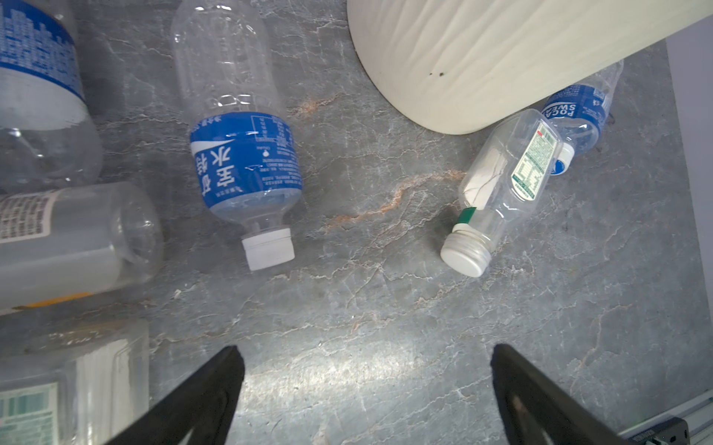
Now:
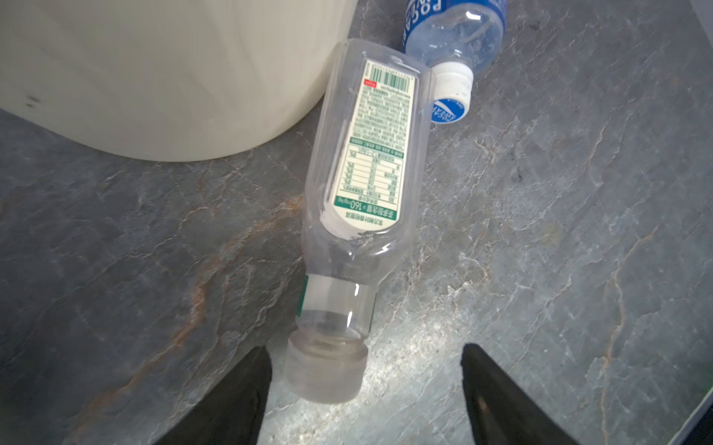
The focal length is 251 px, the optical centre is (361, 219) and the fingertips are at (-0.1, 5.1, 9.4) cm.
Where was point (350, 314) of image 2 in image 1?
[494, 234]
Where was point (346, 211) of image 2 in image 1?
[515, 183]
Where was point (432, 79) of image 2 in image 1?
[562, 146]
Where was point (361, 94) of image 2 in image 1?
[535, 136]
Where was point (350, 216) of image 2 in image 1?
[516, 185]
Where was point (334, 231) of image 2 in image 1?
[507, 189]
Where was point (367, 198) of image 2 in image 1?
[525, 182]
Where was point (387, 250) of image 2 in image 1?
[523, 211]
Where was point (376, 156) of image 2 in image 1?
[533, 166]
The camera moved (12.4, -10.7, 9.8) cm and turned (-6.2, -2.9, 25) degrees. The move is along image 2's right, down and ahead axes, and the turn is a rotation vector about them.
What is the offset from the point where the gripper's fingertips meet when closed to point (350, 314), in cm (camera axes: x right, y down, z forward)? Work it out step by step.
Match in image 1: (494, 234)
Lens distortion: small
With the camera's turn undone = (494, 234) rotated by (6.2, 2.9, -25) degrees = (500, 145)
Parallax in y = 145 − 314 = -169 px
Pixels from centre = 145 − 219 = -74 px
Depth = (focal length × move down − pixels from centre × move ahead) ÷ parallax = (251 × (-10.7) − (-74) × 9.8) ÷ (-169) = (-2685.7 − (-725.2)) ÷ (-169) = -1960.5 ÷ (-169) = 11.6 cm
Right of the camera ≈ -0.5 cm
Down from the camera ≈ 4.1 cm
From the fingertips = (right, down, depth) − fingertips = (-0.5, 4.1, 11.6) − (-0.1, 5.1, 9.4) = (-0.4, -1.0, 2.2) cm
Between the fingers? no
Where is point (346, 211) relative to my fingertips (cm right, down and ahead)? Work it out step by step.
Match in image 1: (515, 183)
Lens distortion: small
With the camera's turn undone = (515, 183) rotated by (6.2, 2.9, -25) degrees = (501, 84)
Parallax in x = 501 − 346 = 155 px
Pixels from centre = 501 − 361 = 140 px
Depth = (focal length × move right − pixels from centre × move ahead) ÷ parallax = (251 × 12.4 − 140 × 9.8) ÷ 155 = (3112.4 − 1372) ÷ 155 = 1740.4 ÷ 155 = 11.2 cm
Right of the camera = (x − centre x) × depth ÷ focal length = (346 − 361) × 11.2 ÷ 251 = -0.7 cm
Down from the camera = (y − centre y) × depth ÷ focal length = (211 − 219) × 11.2 ÷ 251 = -0.4 cm
From the fingertips = (right, down, depth) − fingertips = (-0.7, -0.4, 11.2) − (-0.1, 5.1, 9.4) = (-0.6, -5.5, 1.8) cm
Between the fingers? no
